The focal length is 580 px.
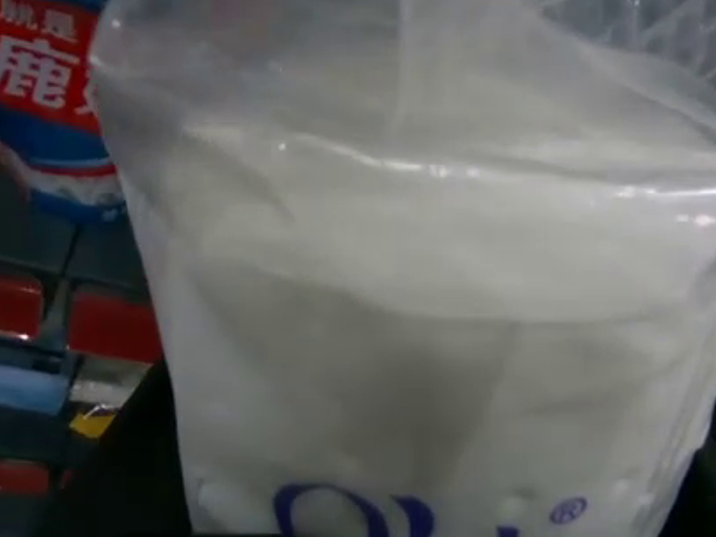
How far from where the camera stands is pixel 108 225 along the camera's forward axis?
0.356m

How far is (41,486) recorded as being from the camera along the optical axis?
2.183ft

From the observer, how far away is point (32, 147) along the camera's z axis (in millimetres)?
305

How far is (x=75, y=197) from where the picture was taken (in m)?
0.333

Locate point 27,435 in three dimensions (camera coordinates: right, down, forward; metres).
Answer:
(-0.371, 0.187, 0.661)

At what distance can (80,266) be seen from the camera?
1.108 ft

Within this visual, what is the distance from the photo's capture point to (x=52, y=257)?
0.334 m

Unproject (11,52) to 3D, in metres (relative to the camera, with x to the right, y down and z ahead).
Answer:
(-0.153, -0.095, 0.266)

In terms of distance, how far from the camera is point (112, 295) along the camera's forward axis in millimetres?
336

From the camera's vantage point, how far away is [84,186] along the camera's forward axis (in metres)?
0.326

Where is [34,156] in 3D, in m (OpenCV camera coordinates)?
(-0.168, -0.057, 0.310)

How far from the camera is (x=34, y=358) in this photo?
0.655m
